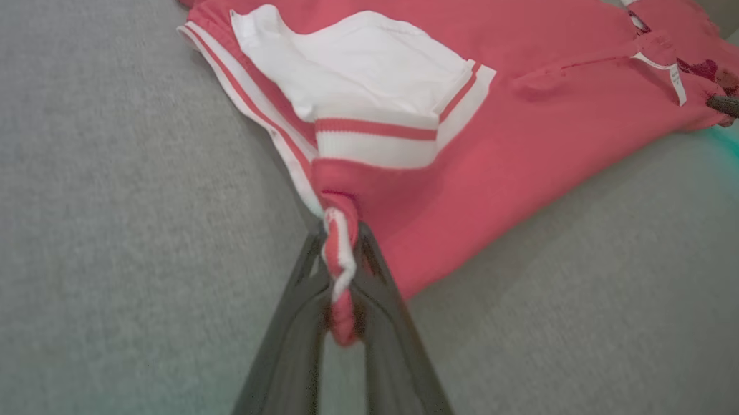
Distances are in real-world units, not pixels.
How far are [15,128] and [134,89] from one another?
1.84 inches

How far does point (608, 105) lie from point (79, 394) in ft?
1.08

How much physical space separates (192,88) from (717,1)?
977mm

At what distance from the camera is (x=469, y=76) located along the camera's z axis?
0.649ft

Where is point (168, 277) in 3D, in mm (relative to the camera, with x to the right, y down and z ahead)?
(-68, 24, 112)

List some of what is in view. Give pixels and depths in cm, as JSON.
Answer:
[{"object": "white sleeve", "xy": [369, 70], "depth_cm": 16.9}]

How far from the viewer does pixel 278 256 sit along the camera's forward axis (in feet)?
0.42

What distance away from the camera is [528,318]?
156 millimetres

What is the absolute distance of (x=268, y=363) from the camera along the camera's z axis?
0.06 m

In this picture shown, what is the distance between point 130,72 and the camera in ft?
0.49

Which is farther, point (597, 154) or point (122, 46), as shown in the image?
point (597, 154)

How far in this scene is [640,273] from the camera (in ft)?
0.65

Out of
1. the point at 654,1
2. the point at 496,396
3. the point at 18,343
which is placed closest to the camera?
the point at 18,343

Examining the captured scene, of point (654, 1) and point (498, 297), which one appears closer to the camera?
point (498, 297)

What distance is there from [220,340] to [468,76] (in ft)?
0.58

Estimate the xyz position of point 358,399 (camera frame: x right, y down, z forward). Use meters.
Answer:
(-0.004, 0.064, 0.116)

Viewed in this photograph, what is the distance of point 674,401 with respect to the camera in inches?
6.78

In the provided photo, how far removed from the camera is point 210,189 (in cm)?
13.2
